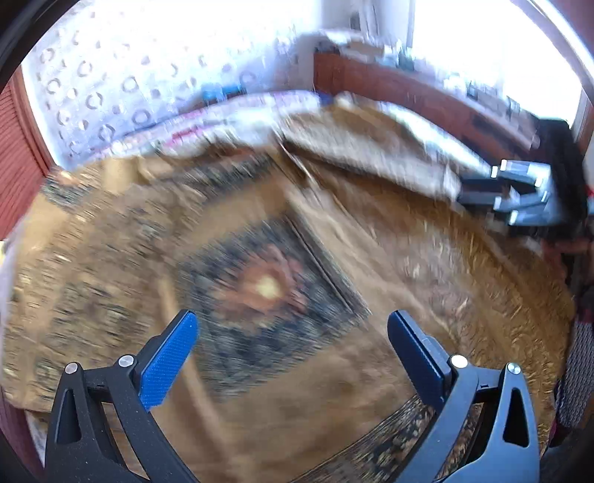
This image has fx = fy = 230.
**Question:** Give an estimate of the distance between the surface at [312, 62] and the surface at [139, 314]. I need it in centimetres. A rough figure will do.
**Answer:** 231

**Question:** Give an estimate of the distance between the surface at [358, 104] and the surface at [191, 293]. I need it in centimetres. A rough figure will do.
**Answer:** 36

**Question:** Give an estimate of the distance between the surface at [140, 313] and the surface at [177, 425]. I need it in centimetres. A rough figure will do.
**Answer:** 8

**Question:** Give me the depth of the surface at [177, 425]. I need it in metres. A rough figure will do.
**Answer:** 0.09

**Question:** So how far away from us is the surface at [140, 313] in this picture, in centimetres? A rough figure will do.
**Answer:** 13

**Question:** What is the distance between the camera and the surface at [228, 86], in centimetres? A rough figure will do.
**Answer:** 145

